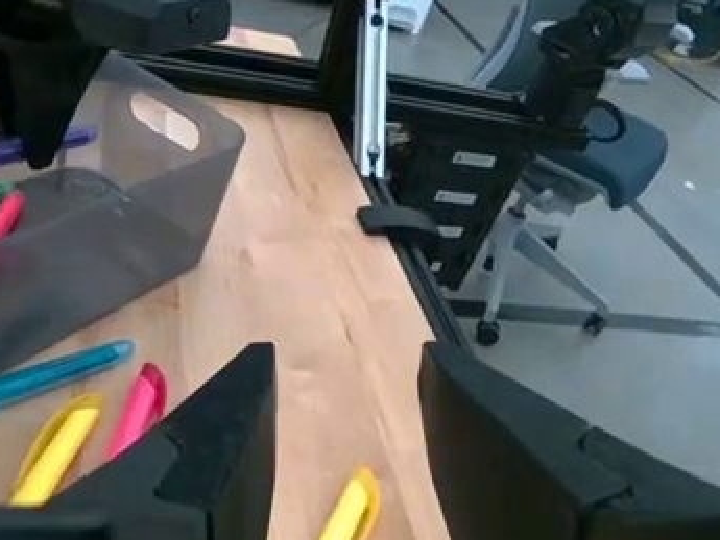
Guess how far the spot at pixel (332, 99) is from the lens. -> 24.2 in
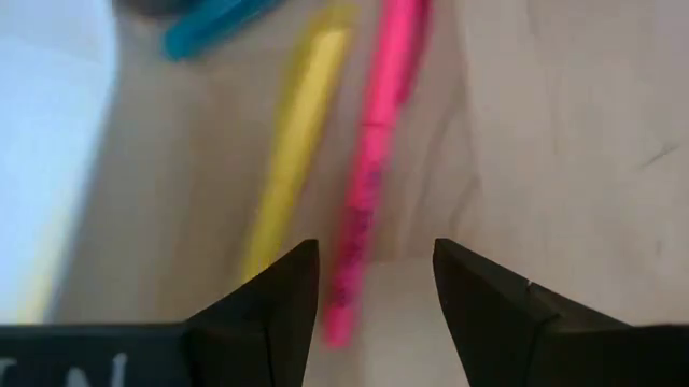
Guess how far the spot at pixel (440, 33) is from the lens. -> 4.7 in
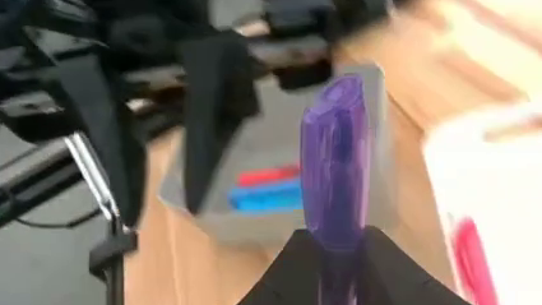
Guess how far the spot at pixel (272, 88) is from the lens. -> 16.0 in
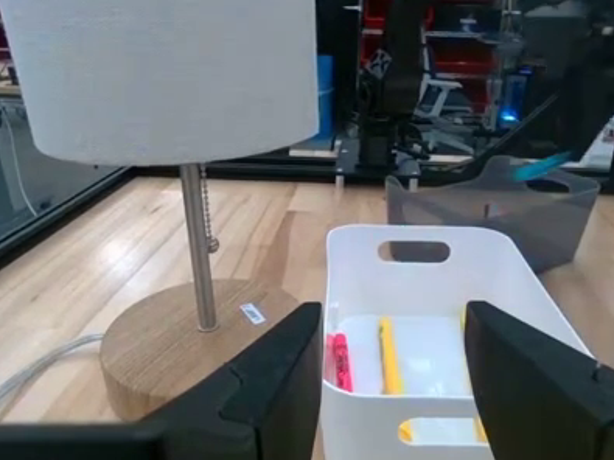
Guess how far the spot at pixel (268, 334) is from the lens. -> 3.5 in
